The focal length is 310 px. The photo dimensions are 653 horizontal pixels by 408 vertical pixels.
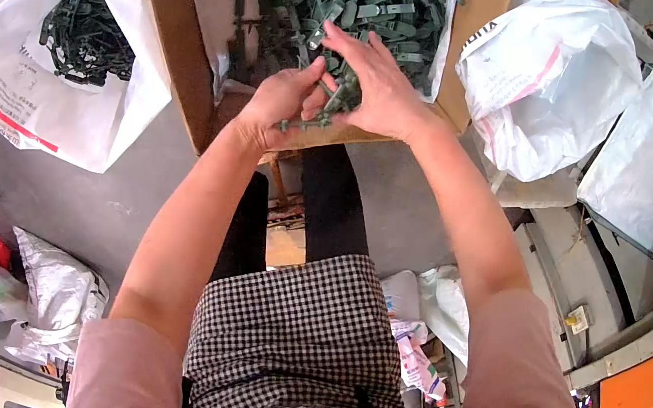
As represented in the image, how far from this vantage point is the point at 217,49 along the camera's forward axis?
510 mm

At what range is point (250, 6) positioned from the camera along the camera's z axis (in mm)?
458

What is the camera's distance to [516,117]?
56.4 cm

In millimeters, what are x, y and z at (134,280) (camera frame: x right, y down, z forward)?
(-178, 70, 240)

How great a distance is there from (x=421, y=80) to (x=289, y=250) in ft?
1.847

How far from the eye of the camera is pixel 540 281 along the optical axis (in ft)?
3.066

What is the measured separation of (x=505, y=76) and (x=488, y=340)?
1.196 ft

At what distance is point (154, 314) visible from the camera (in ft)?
0.775

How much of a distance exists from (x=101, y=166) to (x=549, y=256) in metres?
1.401

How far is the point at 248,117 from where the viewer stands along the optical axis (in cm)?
31.2

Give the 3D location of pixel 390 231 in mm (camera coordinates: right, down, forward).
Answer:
(270, 115, 1279)

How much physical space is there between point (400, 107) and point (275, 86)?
0.137 m

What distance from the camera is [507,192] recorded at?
79.1 centimetres

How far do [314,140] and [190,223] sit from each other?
0.965ft

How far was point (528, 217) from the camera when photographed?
42.38 inches

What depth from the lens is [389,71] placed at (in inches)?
12.80

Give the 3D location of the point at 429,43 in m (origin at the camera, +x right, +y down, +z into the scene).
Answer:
(0.200, -0.307, 0.510)

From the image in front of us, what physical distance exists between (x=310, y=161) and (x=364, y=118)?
328mm
